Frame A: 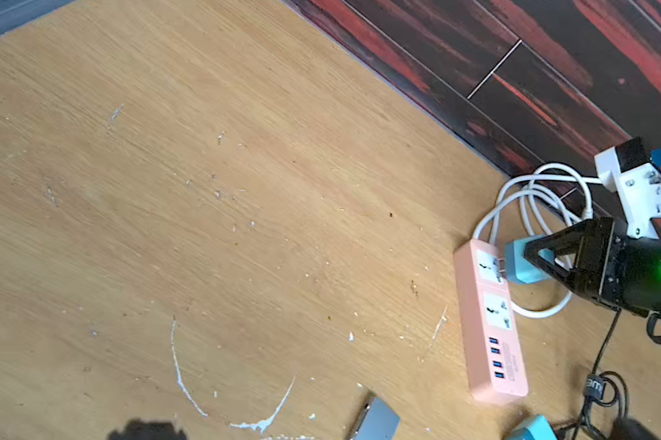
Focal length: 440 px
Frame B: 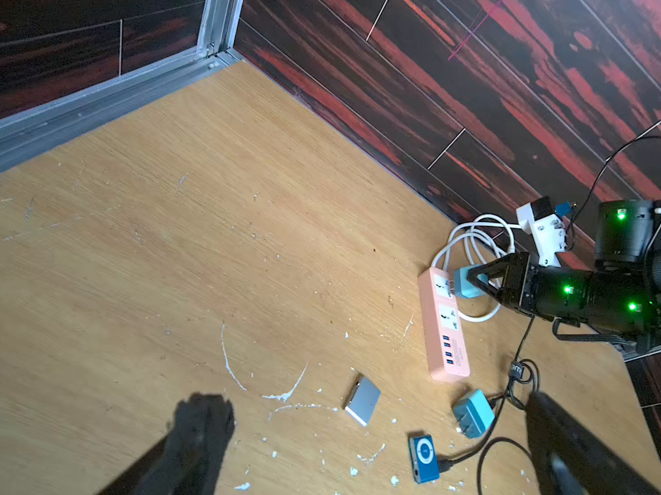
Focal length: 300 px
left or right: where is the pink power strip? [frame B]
Right
